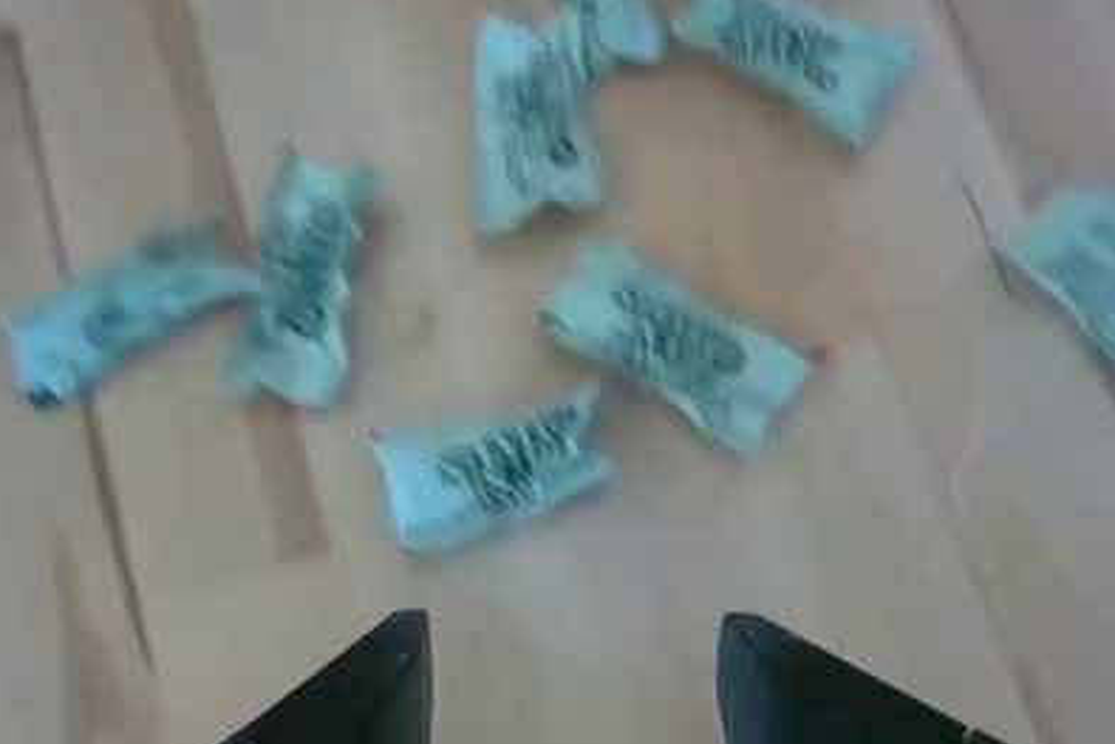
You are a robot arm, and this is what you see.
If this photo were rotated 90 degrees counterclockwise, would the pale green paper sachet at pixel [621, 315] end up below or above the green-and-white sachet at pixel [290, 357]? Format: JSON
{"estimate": "above"}
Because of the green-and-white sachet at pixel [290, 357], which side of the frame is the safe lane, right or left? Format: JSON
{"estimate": "right"}
